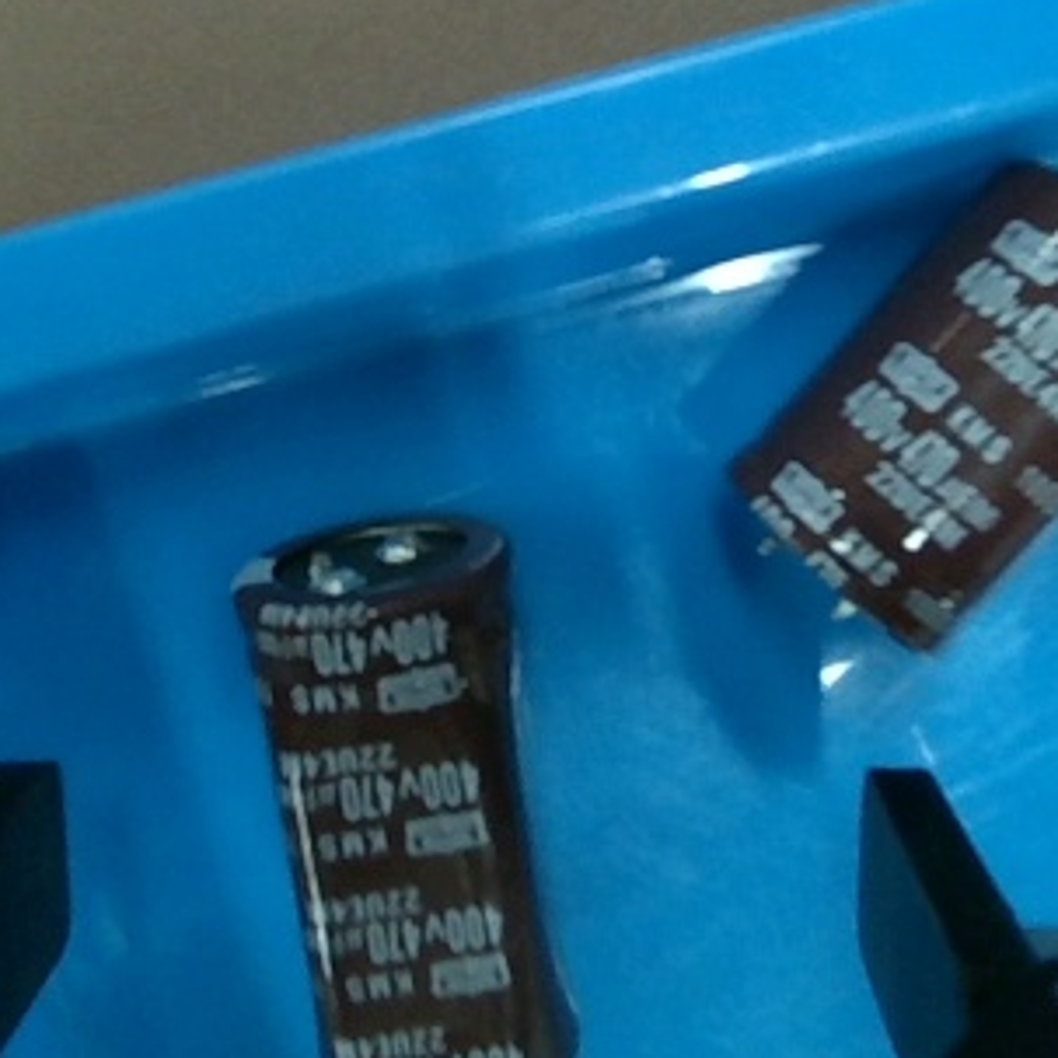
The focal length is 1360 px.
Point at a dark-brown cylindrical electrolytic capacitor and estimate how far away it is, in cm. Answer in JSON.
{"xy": [371, 619], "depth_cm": 13.0}
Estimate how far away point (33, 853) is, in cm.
14.3
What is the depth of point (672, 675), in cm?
16.3
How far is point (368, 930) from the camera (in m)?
0.14
